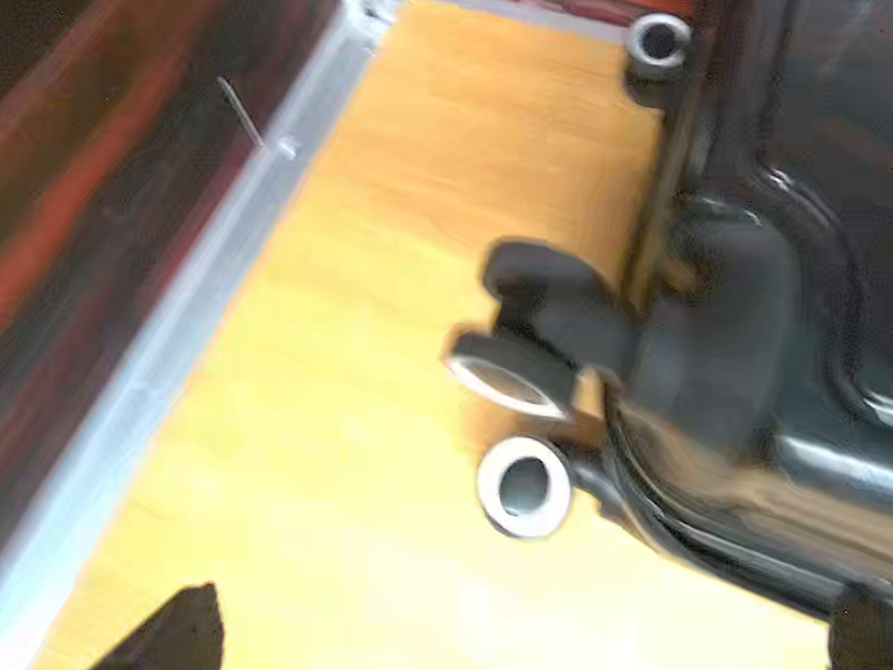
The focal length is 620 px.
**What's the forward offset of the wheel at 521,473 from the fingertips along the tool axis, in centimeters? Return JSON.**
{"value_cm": 21.3}

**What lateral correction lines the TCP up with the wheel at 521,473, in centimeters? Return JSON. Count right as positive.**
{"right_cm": 1.7}

